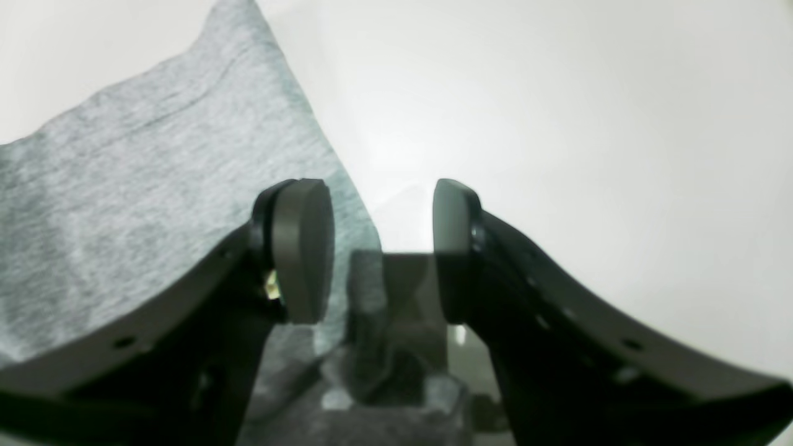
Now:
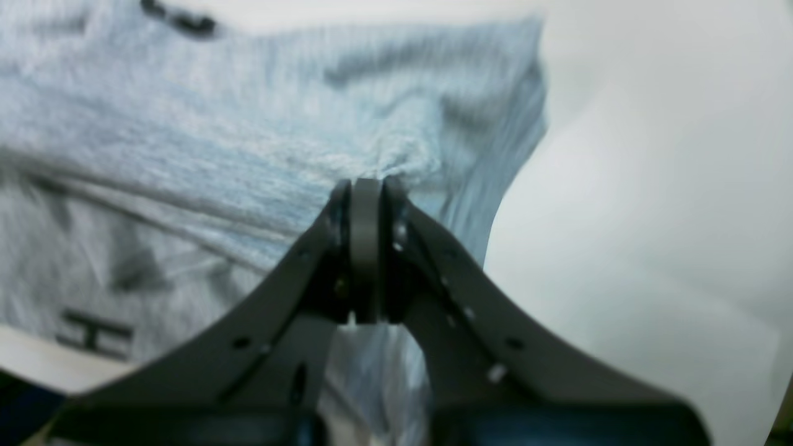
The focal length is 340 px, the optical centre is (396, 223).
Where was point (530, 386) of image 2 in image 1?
on the gripper
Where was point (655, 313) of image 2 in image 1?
out of view
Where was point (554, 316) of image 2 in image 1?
out of view
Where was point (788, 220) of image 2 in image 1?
out of view
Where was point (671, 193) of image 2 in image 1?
out of view
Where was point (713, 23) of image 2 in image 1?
out of view
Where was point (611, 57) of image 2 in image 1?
out of view
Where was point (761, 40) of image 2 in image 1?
out of view
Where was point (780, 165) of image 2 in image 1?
out of view
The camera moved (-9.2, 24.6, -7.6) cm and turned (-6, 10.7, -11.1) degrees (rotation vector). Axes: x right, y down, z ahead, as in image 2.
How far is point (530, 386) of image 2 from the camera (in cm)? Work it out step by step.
Same point in image 1: it moves with the camera, so can't triangulate
Depth ≈ 4.7 cm
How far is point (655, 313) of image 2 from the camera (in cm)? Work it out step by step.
Same point in image 1: out of view, so can't triangulate
Depth ≈ 22.5 cm
